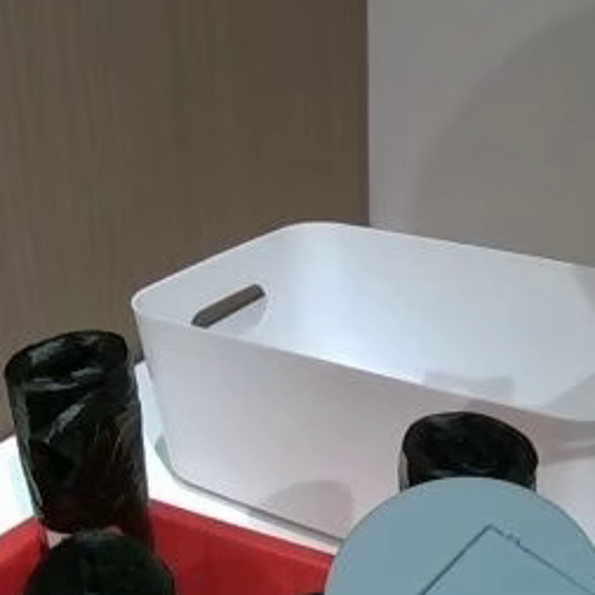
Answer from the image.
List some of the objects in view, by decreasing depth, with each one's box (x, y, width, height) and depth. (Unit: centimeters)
1. black plastic bag roll: [5, 332, 146, 214], 33.5 cm
2. black plastic bag roll: [400, 412, 139, 77], 29.8 cm

